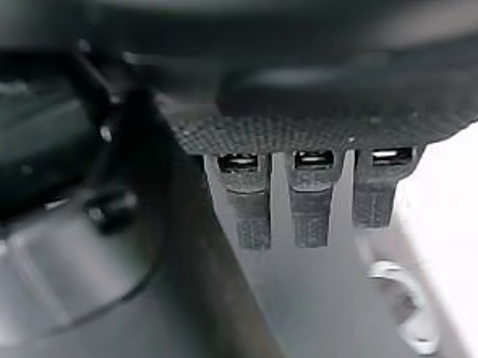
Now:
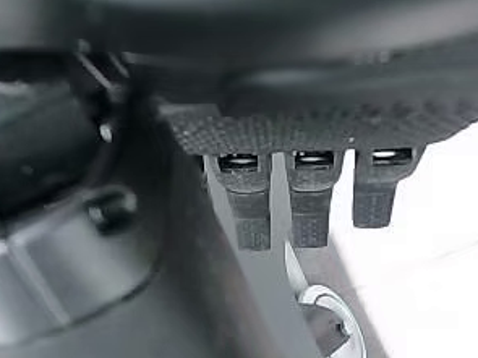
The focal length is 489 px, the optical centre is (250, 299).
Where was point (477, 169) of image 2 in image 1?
out of view
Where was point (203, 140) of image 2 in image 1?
on the gripper
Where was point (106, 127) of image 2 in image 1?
on the gripper
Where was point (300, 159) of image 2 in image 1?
on the gripper
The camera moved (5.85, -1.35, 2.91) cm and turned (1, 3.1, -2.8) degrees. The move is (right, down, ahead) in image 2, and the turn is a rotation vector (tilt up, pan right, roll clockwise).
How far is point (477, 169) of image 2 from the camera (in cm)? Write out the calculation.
Same point in image 1: out of view, so can't triangulate
Depth by eye ≈ 57.7 cm
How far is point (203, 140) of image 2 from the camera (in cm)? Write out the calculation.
Same point in image 1: it moves with the camera, so can't triangulate
Depth by eye ≈ 7.8 cm
